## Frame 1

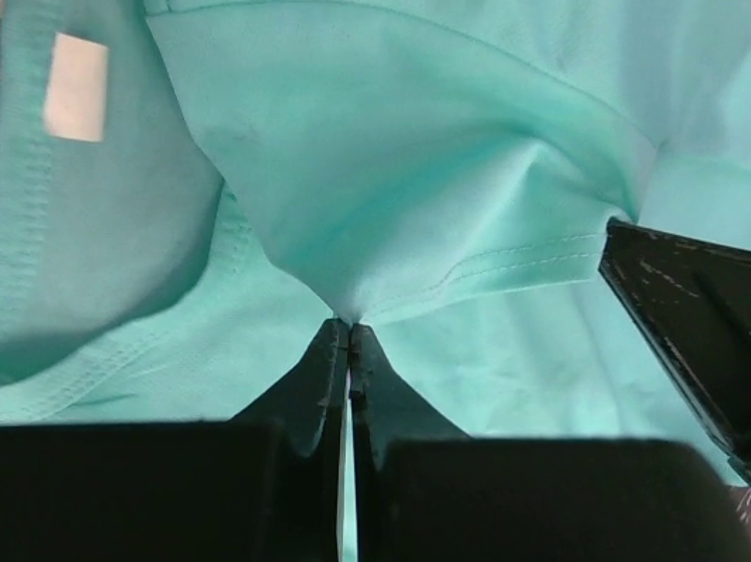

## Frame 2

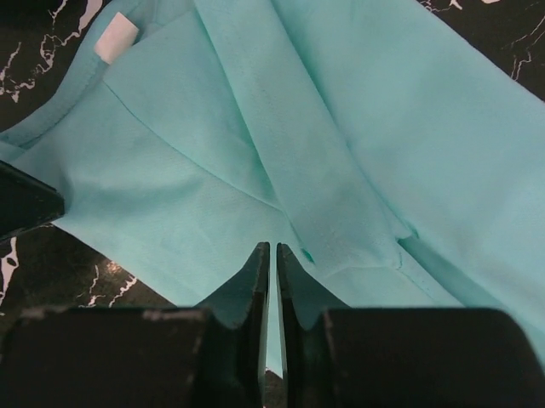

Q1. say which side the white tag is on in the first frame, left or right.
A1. left

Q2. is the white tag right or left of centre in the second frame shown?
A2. left

